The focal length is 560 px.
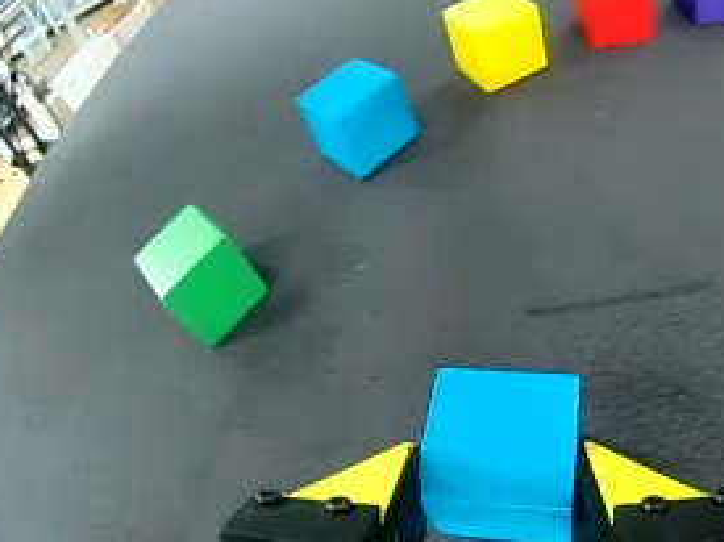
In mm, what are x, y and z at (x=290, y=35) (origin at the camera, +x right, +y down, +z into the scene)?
(-50, -141, 320)

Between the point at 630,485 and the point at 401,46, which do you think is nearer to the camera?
the point at 630,485

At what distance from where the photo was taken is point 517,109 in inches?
8.02

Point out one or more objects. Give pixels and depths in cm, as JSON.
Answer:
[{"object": "blue cube", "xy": [501, 432], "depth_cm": 9.7}]

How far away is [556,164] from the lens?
0.179 m

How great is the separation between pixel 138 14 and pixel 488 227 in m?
3.419

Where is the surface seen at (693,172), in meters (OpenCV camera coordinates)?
(0.106, -0.032, 0.155)

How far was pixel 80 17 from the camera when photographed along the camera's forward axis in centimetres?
426.5

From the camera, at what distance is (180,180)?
26.2cm

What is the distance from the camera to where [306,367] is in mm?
168

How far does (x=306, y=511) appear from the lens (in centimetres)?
7.8

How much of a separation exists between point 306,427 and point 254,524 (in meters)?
0.081

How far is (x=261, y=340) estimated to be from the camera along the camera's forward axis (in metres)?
0.182

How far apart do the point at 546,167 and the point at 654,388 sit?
8.8cm

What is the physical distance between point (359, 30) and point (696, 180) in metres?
0.206

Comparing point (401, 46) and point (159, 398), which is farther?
point (401, 46)

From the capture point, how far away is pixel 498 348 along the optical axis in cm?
14.7

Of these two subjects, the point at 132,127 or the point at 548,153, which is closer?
the point at 548,153
